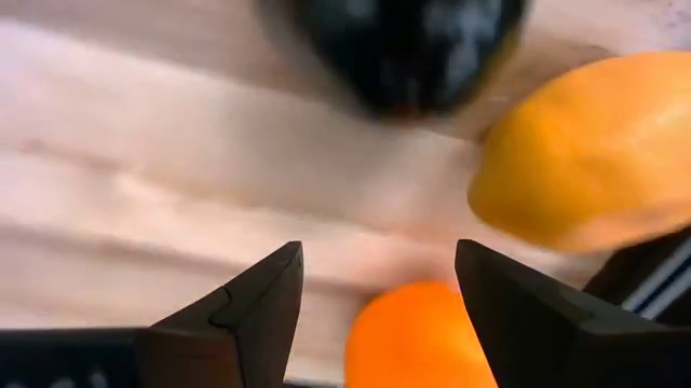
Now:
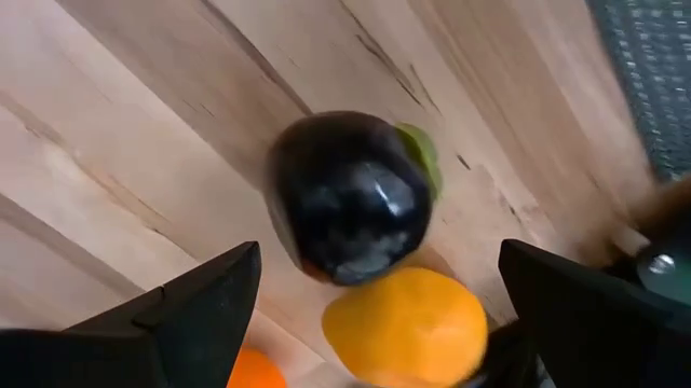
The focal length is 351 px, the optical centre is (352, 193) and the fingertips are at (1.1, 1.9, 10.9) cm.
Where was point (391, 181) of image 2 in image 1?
out of view
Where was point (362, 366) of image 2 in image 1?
[551, 231]
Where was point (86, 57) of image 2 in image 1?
[76, 65]
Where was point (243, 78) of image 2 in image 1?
out of view
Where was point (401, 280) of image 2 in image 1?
[540, 101]
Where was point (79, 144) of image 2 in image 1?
[136, 158]
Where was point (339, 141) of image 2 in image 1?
out of view
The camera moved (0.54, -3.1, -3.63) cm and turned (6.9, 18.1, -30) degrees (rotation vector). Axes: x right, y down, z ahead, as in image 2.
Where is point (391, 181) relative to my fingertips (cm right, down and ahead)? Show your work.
Same point in image 1: out of view, so can't triangulate
Depth ≈ 10.9 cm
Right of the camera = (x - centre x) * depth / focal length = (391 - 352) * 10.9 / 351 = 1.2 cm
Down from the camera = (y - centre y) * depth / focal length = (181 - 193) * 10.9 / 351 = -0.4 cm
From the fingertips = (right, down, depth) - fingertips = (1.2, -0.4, 10.9) - (1.1, 1.9, 10.9) = (0.1, -2.3, 0.0) cm
Between the fingers? no
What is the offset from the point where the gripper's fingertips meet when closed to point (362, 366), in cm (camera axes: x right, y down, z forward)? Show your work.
Same point in image 1: (551, 231)
Lens distortion: small
Corrected for the turn = (551, 231) rotated by (-6.9, -18.1, 30) degrees = (380, 328)
Disparity in y = 328 - 366 = -38 px
Pixels from centre = 328 - 193 = 135 px
Depth = (focal length * move down - pixels from centre * move ahead) / disparity = (351 * (-3.1) - 135 * (-3.63)) / (-38) = (-1088.1 - (-490.05)) / (-38) = -598.05 / (-38) = 15.7 cm
Right of the camera = (x - centre x) * depth / focal length = (362 - 352) * 15.7 / 351 = 0.4 cm
Down from the camera = (y - centre y) * depth / focal length = (366 - 193) * 15.7 / 351 = 7.7 cm
From the fingertips = (right, down, depth) - fingertips = (0.4, 7.7, 15.7) - (1.1, 1.9, 10.9) = (-0.7, 5.8, 4.8) cm
Between the fingers? no
